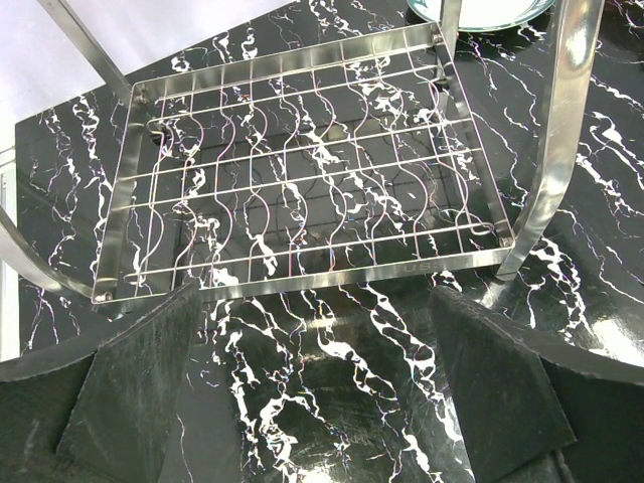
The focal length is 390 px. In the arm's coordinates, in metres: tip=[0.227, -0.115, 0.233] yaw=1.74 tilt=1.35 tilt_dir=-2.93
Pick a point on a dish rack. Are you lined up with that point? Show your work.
Dish rack: at (327, 165)
Where the gripper would land if it went straight down: (365, 383)
Gap right in the image ≈ -0.034 m
Gap up in the image ≈ 0.244 m
Image right, in the arm's axes = (cos(yaw), sin(yaw)) = (cos(1.74), sin(1.74)) = (-0.168, 0.986)
Image up, in the arm's axes = (-sin(yaw), cos(yaw)) = (-0.986, -0.168)
Move = gap right × image right + gap up × image up = -0.034 × (-0.168, 0.986) + 0.244 × (-0.986, -0.168) = (-0.235, -0.075) m
New position = tip + move = (0.227, -0.115) + (-0.235, -0.075) = (-0.008, -0.190) m
Length of the move = √((-0.235)² + (-0.075)²) = 0.247 m
Lined up (within 0.02 m)? 0.247 ≥ 0.02, so no
